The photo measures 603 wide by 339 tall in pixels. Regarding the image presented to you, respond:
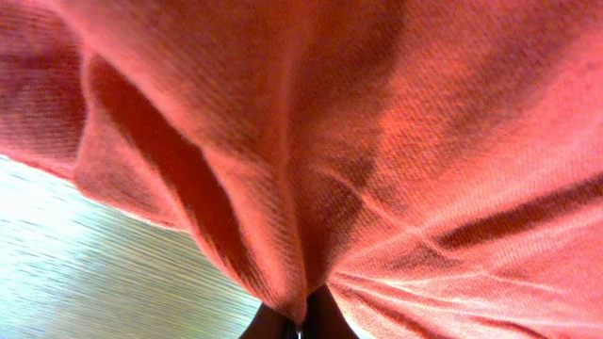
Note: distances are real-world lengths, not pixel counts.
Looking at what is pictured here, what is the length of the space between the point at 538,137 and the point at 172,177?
3.76 inches

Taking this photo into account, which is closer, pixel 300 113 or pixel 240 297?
pixel 300 113

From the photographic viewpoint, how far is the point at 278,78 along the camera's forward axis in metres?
0.070

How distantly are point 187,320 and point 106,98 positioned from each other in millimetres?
88

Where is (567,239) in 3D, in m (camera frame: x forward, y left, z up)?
(0.094, -0.082, -0.021)

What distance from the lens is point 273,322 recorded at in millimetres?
60

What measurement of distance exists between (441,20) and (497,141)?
3.5cm

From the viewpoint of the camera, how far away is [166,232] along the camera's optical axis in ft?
0.299

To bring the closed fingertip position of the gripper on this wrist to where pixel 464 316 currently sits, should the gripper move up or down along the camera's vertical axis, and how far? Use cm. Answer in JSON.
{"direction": "down", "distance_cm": 2.1}

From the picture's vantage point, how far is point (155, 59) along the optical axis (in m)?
0.064

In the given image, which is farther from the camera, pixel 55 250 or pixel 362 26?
pixel 55 250

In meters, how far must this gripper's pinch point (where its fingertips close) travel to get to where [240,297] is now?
0.027

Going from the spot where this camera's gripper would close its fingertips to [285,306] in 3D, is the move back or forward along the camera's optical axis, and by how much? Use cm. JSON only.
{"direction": "back", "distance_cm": 2.9}

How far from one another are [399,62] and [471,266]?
0.070 m

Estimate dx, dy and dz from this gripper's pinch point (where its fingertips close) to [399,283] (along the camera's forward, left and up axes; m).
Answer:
(0.007, -0.034, -0.005)

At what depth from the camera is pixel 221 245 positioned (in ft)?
0.279

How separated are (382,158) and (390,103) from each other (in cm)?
1.5

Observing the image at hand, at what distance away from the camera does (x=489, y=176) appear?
0.275 feet

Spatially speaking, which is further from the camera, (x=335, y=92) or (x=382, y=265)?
(x=382, y=265)

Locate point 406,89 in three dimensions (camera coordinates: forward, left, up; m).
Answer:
(0.074, -0.025, 0.019)

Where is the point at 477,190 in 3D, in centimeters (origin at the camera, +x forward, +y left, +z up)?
(8.6, -4.9, -0.6)

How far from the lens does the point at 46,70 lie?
0.232 feet

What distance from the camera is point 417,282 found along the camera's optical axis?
100 millimetres

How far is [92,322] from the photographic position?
0.123m
